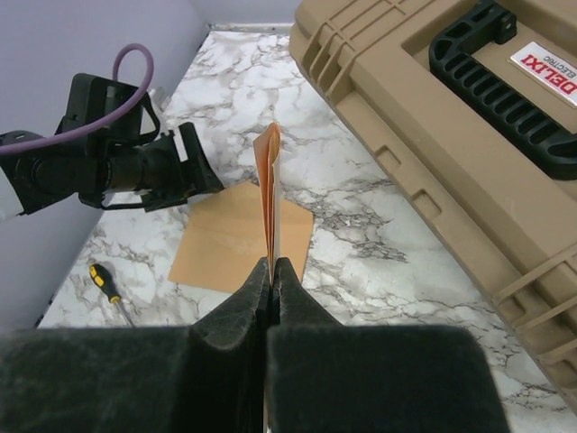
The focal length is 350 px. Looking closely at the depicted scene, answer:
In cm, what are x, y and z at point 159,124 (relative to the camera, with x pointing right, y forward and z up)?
(-16.9, 45.0, 12.2)

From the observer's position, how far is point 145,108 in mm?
413

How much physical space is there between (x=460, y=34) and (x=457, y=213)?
13.4 centimetres

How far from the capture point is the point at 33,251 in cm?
63.7

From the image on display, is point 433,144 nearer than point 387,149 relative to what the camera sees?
Yes

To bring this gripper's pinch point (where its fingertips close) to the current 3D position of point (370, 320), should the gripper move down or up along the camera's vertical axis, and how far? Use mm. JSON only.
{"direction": "down", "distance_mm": 101}

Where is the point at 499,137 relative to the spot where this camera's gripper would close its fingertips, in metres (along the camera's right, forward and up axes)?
(0.132, 0.062, 0.069)

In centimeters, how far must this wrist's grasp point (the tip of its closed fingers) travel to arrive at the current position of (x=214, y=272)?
39.6

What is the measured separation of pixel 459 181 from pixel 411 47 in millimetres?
121

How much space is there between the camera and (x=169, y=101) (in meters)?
0.723

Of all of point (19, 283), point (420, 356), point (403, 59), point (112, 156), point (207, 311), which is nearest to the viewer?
point (420, 356)

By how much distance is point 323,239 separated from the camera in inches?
18.75

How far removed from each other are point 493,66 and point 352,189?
252 mm

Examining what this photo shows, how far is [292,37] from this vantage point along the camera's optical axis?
36.4cm

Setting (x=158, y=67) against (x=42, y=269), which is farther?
(x=158, y=67)

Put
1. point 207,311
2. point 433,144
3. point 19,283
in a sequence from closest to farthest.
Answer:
point 433,144 < point 207,311 < point 19,283

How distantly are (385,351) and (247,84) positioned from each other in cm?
67.3

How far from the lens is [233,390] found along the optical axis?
5.3 cm

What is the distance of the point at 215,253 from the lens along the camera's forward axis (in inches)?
21.08

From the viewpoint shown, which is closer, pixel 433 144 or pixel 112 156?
pixel 433 144

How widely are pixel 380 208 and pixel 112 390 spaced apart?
450mm

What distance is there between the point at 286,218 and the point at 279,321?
1.396 feet

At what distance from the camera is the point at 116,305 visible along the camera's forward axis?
1.890ft

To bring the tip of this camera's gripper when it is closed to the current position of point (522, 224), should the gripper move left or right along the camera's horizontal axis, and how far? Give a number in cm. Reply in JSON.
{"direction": "right", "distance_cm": 13.2}

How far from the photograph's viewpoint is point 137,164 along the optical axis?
42.1 centimetres

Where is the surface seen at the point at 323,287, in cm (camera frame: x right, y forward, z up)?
(4.1, 45.3, -8.7)

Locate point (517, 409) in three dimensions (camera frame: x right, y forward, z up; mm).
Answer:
(216, 334, -183)
